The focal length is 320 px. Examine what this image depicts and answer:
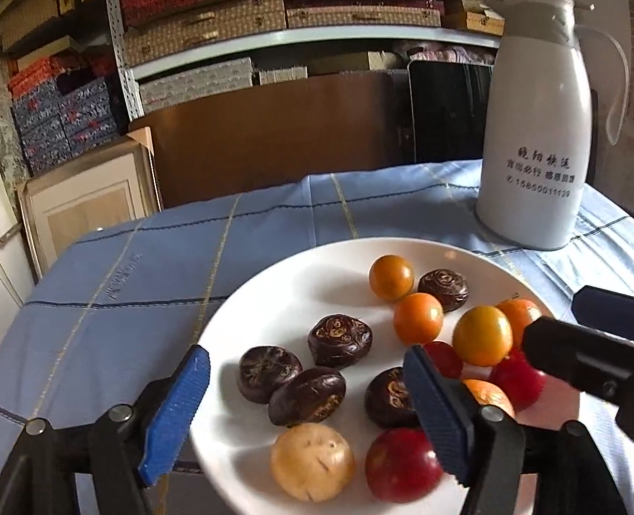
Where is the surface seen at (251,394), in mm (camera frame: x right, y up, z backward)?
(-40, -84, -180)

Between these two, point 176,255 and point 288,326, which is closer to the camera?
point 288,326

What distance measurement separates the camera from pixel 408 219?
1.248 feet

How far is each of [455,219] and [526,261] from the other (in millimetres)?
107

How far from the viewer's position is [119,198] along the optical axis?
3.013ft

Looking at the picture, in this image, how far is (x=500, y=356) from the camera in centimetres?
15.5

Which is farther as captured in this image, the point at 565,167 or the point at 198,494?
the point at 565,167

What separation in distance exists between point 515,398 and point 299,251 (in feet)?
0.85

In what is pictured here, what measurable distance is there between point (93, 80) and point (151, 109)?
33.9 centimetres

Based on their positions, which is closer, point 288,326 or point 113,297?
point 288,326

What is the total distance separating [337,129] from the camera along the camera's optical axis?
3.266ft

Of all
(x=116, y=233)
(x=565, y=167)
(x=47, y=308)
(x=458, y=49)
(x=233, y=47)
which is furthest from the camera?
(x=458, y=49)

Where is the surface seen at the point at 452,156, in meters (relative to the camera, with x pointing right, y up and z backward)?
(0.477, 0.355, -1.009)

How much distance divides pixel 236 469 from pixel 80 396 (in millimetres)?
171

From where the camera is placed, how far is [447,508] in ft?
0.38

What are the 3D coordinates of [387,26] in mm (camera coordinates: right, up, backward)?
(242, 777, -842)

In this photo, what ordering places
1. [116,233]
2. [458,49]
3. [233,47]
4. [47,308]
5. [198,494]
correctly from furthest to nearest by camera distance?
[458,49], [233,47], [116,233], [47,308], [198,494]

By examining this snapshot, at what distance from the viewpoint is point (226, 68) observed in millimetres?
893

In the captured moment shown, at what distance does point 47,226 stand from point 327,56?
1.22m

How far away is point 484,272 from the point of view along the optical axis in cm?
24.5

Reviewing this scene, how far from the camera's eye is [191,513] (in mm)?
131

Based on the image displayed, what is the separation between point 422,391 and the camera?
0.09m

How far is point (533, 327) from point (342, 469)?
4.17 inches
